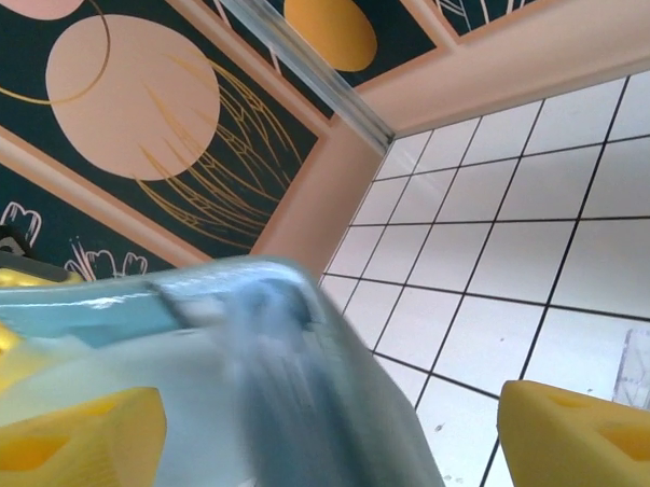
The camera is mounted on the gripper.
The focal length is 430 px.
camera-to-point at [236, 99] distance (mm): 741
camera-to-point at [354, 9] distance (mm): 657
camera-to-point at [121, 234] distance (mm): 647
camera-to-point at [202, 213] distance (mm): 714
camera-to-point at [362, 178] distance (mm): 885
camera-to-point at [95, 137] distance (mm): 627
